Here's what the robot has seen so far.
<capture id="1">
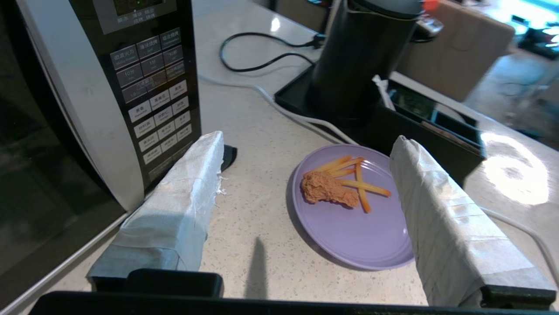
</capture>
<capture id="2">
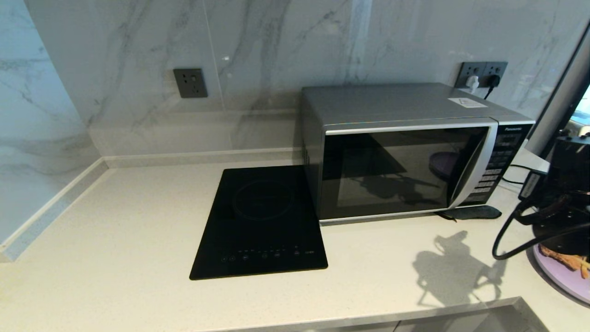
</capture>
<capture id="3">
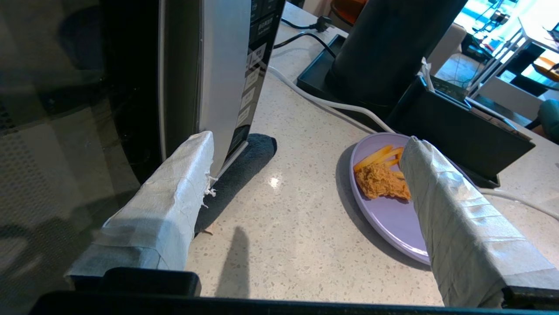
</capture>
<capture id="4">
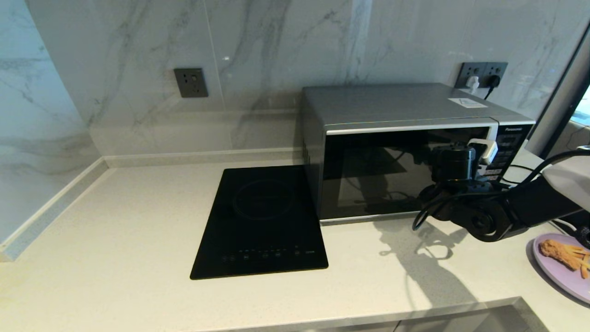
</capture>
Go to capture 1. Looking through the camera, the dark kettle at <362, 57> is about 16.4 inches away.
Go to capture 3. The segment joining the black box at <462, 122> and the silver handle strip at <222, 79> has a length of 15.7 inches.
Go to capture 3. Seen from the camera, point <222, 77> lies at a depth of 4.6 inches.
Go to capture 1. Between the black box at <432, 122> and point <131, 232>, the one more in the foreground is point <131, 232>.
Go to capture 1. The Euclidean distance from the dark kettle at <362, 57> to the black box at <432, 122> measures 5.6 inches.
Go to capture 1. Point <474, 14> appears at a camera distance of 58.7 inches.
